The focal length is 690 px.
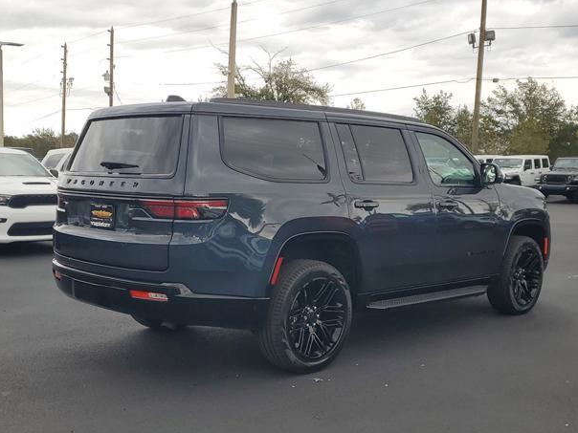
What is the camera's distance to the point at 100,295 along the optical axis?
4.57 m

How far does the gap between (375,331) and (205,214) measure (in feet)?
7.88

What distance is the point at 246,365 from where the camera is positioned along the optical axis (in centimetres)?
496

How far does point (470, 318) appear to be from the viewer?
6569mm

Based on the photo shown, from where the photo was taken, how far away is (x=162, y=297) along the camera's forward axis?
4300 millimetres

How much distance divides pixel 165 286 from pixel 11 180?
291 inches

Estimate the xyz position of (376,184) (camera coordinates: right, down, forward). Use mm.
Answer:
(669, -249, 5260)

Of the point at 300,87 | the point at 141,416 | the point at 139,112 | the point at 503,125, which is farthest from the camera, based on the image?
the point at 503,125

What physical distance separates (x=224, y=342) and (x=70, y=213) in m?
1.60

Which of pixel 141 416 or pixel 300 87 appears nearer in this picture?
pixel 141 416

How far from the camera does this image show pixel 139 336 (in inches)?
224

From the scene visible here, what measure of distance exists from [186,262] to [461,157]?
3.01 metres

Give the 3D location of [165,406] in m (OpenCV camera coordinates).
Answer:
(-0.74, 1.14, 4.11)

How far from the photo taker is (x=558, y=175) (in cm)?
2657

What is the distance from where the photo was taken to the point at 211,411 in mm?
4042

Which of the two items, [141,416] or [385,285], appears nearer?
[141,416]

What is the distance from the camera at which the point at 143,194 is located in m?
4.41

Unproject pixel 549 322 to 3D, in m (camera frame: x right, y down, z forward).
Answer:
(2.42, 0.99, 6.40)

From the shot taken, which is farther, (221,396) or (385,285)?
(385,285)

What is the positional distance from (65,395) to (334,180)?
2306mm

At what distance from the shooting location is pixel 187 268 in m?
4.28

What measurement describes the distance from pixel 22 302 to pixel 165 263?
341cm

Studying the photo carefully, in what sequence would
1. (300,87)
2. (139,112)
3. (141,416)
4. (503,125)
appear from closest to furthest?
(141,416) → (139,112) → (300,87) → (503,125)
